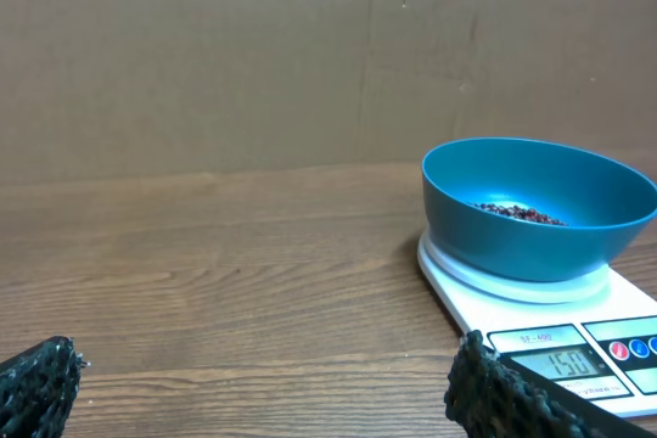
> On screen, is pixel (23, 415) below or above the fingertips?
Below
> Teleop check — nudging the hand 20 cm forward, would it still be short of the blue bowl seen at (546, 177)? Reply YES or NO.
YES
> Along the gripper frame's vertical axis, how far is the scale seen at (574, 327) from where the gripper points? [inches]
Down by 4.9 in
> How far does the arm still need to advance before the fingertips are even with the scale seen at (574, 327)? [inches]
Roughly 6.0 in
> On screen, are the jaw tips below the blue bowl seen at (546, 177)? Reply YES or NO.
YES
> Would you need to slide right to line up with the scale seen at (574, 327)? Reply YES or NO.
YES
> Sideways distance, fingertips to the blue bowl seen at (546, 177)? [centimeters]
Right by 26.6 cm
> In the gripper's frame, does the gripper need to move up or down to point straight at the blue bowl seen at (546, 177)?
Down
